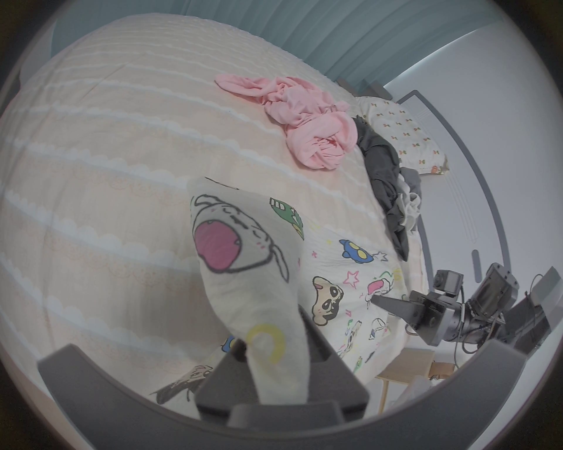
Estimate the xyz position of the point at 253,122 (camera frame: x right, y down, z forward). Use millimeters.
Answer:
(-46, -174, 225)

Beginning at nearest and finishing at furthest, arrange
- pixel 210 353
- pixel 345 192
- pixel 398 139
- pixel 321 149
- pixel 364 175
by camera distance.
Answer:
1. pixel 210 353
2. pixel 321 149
3. pixel 345 192
4. pixel 364 175
5. pixel 398 139

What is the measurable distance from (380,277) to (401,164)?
0.72m

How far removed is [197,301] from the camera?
118mm

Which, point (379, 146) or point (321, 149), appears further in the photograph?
point (379, 146)

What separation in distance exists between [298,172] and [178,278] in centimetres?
21.8

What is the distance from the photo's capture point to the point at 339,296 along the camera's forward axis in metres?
0.17

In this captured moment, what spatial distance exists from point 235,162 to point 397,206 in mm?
440

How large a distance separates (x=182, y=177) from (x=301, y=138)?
184mm

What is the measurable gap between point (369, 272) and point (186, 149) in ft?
0.87

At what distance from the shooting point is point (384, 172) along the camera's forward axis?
1.246 ft

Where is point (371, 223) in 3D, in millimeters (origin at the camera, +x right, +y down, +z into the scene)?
(209, -5, 324)

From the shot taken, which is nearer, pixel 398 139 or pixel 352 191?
pixel 352 191

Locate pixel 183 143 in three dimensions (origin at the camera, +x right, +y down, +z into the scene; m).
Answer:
(-0.119, -0.099, 0.151)

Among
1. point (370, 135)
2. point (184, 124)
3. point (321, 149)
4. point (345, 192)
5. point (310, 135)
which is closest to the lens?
point (184, 124)

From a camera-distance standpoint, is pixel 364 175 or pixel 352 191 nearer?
pixel 352 191

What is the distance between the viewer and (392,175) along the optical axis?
0.38 meters

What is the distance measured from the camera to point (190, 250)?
0.13m

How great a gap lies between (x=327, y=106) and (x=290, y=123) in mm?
103

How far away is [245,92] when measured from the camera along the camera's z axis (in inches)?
8.83

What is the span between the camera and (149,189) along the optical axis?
12.1cm

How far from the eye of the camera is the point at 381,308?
0.549ft

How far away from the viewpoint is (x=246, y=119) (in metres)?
0.22
